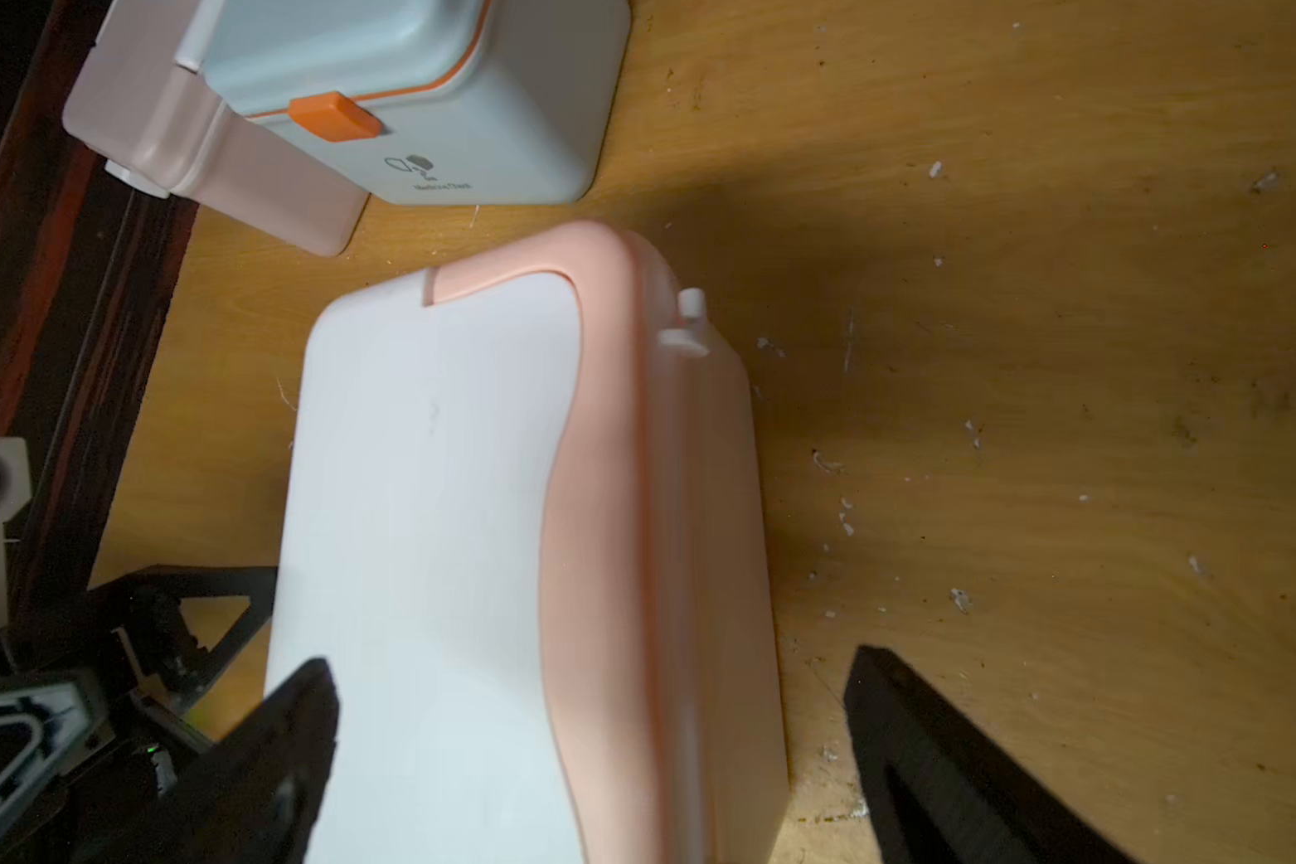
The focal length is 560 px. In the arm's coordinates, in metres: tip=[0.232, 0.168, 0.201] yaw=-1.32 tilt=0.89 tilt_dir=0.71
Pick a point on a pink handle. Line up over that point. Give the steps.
Pink handle: pixel (589, 477)
Going straight down, the gripper lands at: (701, 640)
Error right in the image ≈ -0.020 m
Error up in the image ≈ 0.038 m
Image right, in the arm's axes = (cos(yaw), sin(yaw)) = (cos(-1.32), sin(-1.32)) = (0.248, -0.969)
Image up, in the arm's axes = (-sin(yaw), cos(yaw)) = (0.969, 0.248)
Move = error right × image right + error up × image up = -0.020 × (0.248, -0.969) + 0.038 × (0.969, 0.248) = (0.032, 0.029) m
New position = tip + move = (0.232, 0.168) + (0.032, 0.029) = (0.264, 0.197) m
Length of the move = √(0.032² + 0.029²) = 0.043 m
Lined up before the move (within 0.02 m)? 0.043 ≥ 0.02, so no
